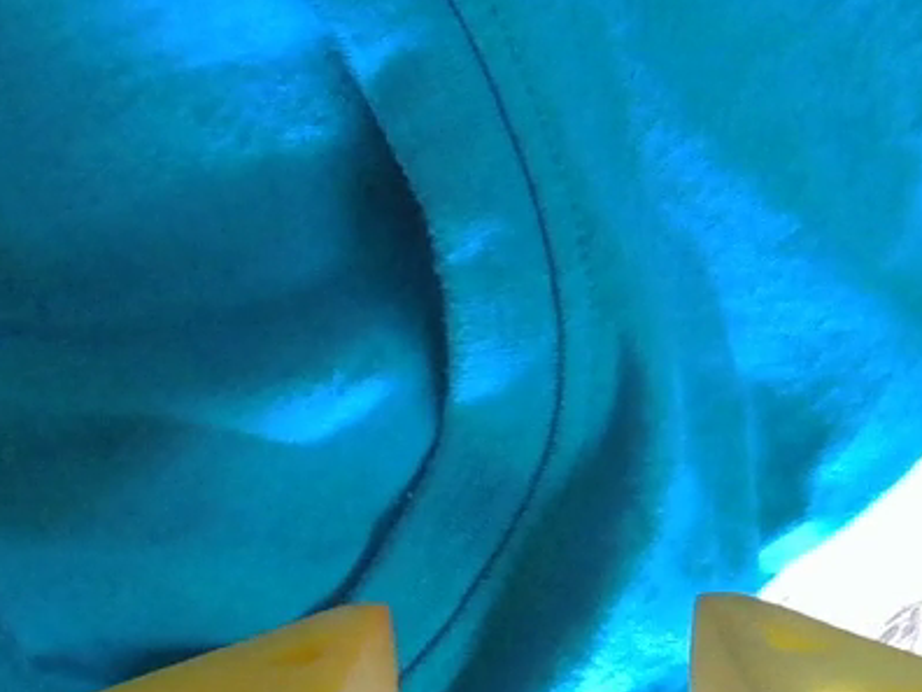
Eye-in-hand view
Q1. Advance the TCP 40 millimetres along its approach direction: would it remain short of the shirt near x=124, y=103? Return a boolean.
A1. false

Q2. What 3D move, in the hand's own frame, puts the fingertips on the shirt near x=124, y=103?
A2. left by 46 millimetres / up by 50 millimetres / forward by 28 millimetres

